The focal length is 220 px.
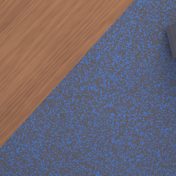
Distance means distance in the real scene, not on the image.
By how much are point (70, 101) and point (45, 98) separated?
0.024 metres

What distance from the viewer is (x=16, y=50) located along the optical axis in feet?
0.707

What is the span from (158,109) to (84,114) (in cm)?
7.4

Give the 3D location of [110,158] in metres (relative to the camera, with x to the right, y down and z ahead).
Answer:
(0.023, 0.072, 0.226)

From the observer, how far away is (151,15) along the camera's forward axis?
0.211 metres

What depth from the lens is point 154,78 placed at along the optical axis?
21.7 centimetres

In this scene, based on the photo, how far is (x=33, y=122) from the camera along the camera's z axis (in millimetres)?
222

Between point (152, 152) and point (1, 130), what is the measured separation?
15.4 cm

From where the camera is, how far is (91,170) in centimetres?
22.7

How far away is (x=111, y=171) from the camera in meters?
0.227

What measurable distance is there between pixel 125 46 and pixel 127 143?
0.097 metres

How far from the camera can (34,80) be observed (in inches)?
8.61

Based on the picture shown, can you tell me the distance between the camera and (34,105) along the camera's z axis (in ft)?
0.725

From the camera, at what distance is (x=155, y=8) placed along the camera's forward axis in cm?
21.0

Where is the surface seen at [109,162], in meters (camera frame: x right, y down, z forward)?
(0.022, 0.077, 0.226)

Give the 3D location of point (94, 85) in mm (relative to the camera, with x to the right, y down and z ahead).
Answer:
(6, -2, 218)
